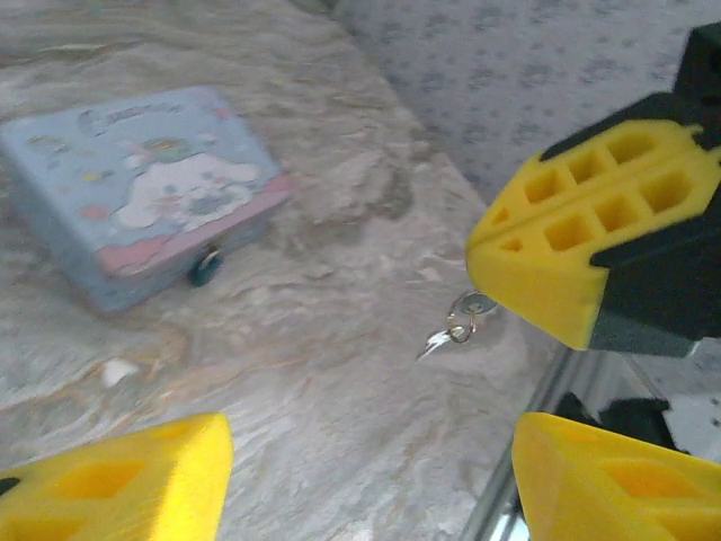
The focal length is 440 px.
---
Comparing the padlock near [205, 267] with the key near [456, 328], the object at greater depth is the key.
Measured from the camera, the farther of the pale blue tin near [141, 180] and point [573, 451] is the pale blue tin near [141, 180].
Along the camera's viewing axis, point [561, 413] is 553 mm out.
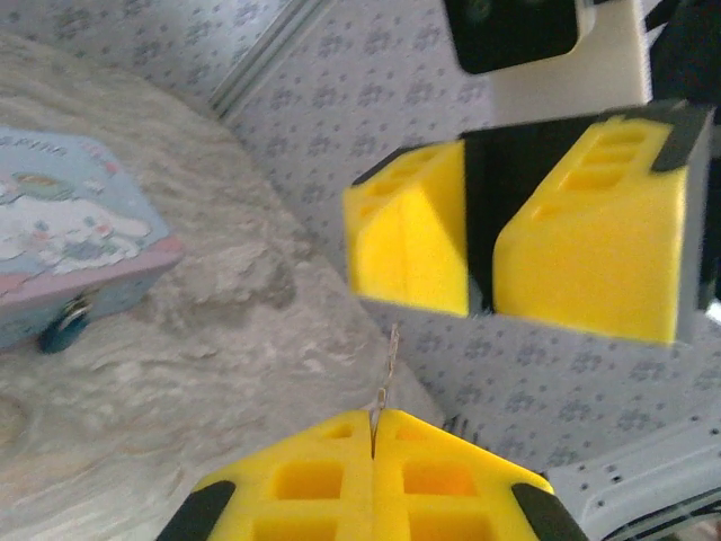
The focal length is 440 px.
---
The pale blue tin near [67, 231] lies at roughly 288 mm from the camera.
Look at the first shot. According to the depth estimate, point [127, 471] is 72 mm from the camera.
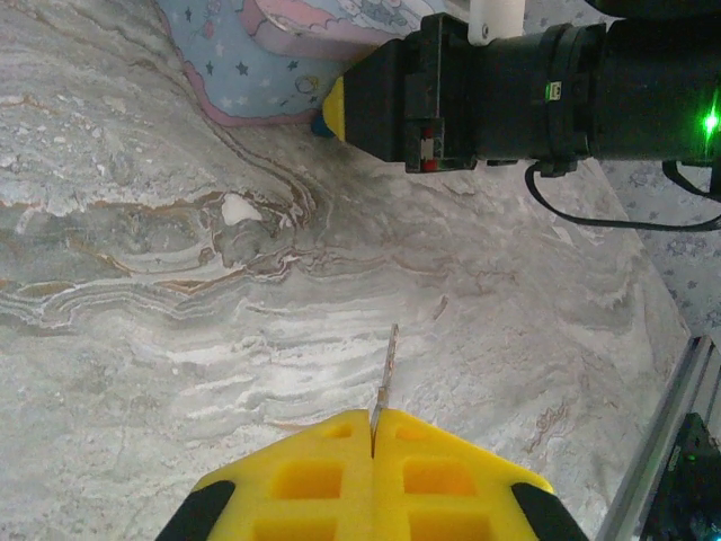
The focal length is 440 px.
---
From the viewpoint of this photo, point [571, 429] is 343 mm away.
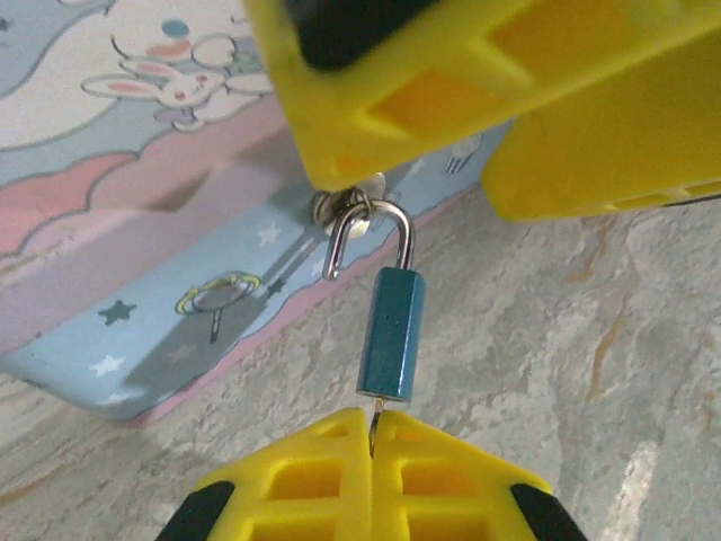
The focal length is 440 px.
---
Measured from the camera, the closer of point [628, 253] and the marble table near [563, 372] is the marble table near [563, 372].
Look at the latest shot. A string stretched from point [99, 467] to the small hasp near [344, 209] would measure 98 mm.
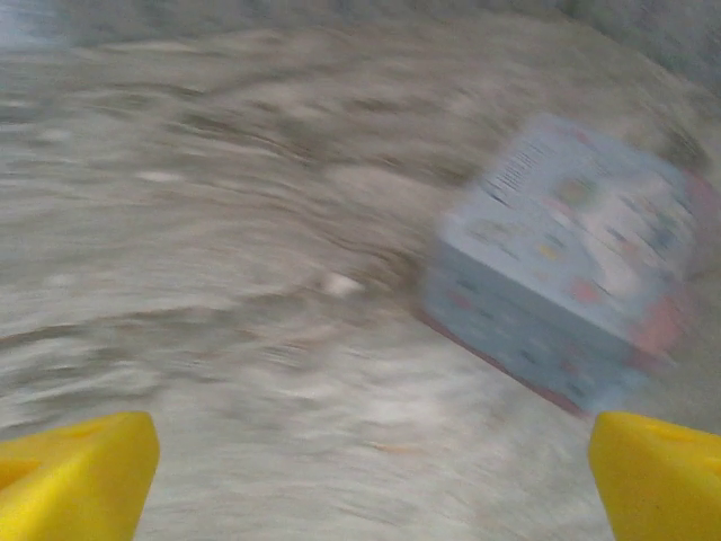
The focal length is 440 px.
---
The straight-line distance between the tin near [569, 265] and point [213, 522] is 212 mm.
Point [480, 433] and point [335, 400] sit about 81 mm from each other.
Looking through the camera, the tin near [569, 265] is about 224 mm away.
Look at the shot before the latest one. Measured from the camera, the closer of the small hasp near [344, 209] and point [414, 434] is point [414, 434].
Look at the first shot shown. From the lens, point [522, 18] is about 635 mm away.
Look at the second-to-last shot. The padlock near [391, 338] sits 84 mm from the camera.
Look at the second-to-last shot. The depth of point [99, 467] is 120 mm.
